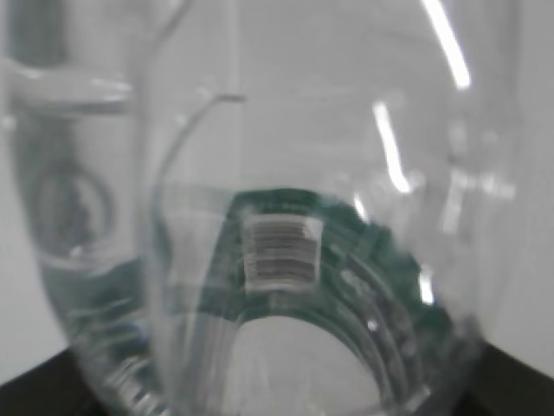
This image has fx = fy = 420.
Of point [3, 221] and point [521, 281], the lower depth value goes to point [521, 281].
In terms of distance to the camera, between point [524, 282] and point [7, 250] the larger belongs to point [7, 250].
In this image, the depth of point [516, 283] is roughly 9.7 inches.
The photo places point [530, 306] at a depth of 9.6 inches.
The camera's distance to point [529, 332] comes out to 9.6 inches.
